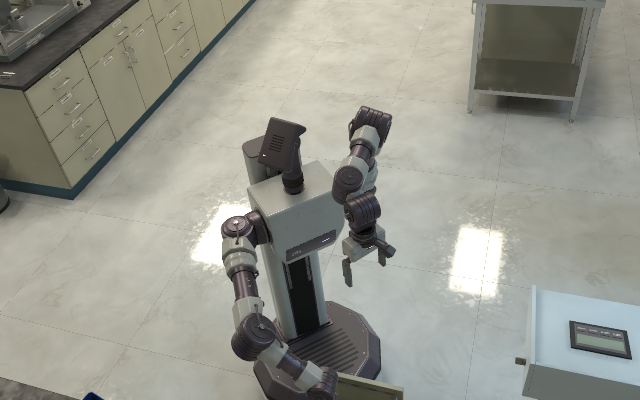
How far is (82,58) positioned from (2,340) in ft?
5.586

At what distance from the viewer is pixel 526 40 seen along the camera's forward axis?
4067mm

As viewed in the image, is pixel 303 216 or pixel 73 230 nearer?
pixel 303 216

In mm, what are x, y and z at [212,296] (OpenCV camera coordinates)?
(-558, 501, 3013)

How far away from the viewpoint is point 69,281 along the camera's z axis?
3188 mm

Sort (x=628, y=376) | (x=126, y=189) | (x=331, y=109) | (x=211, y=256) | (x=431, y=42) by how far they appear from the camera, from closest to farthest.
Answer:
(x=628, y=376)
(x=211, y=256)
(x=126, y=189)
(x=331, y=109)
(x=431, y=42)

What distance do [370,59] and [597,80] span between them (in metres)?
1.704

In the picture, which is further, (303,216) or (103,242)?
(103,242)

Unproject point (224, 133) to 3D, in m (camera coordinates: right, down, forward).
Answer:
(-0.679, -0.473, 4.125)

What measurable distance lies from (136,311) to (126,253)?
0.451m

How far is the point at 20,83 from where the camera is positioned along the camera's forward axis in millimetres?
3156

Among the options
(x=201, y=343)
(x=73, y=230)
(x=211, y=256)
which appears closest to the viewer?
(x=201, y=343)

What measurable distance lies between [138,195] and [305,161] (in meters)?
1.089

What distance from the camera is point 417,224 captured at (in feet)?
10.712

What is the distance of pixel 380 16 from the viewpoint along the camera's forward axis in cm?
530.7

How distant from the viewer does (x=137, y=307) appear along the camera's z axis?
3005 mm

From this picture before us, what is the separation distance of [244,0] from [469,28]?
2110mm

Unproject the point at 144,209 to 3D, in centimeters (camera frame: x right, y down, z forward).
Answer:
(-108.5, 5.9, 358.4)

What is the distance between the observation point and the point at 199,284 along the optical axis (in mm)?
3083

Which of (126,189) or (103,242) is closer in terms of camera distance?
(103,242)

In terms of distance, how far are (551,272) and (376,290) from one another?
0.885 metres

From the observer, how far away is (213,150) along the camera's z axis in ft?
13.067

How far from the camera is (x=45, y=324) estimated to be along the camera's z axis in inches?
117.23
